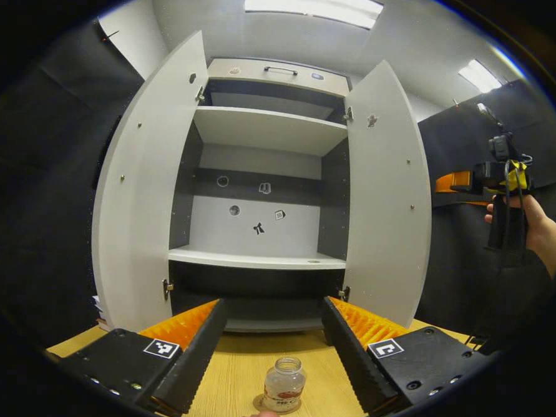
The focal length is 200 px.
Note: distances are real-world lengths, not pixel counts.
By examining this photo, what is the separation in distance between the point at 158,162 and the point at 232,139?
0.396 m

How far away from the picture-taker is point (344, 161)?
0.567 meters

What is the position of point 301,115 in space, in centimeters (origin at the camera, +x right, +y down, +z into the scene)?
(8.9, -40.4, 69.2)

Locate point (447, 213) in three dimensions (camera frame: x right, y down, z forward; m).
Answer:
(0.932, 0.021, 0.815)

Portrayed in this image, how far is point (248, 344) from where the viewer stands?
476mm

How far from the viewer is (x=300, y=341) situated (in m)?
0.510

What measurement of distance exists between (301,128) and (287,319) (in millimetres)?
627

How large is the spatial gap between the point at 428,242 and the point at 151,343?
348mm

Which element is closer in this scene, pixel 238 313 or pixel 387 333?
pixel 387 333

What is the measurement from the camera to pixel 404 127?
0.296 metres

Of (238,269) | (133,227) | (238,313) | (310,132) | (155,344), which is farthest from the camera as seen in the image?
(238,269)

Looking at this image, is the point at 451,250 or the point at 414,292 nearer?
the point at 414,292

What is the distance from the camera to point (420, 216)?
0.264 metres

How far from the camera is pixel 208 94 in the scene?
1.731 feet

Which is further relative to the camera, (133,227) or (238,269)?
(238,269)

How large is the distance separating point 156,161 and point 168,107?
0.117 meters

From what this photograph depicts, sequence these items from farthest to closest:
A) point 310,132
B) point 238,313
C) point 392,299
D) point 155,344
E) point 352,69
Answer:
point 352,69 → point 310,132 → point 238,313 → point 392,299 → point 155,344

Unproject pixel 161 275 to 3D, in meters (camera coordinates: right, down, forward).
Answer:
(-0.238, 0.152, 0.339)

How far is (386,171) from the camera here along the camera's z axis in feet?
1.182

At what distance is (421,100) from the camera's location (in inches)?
62.01

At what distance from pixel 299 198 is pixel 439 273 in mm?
941

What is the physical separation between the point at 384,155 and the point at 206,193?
0.574 metres

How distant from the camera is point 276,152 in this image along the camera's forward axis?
0.734m
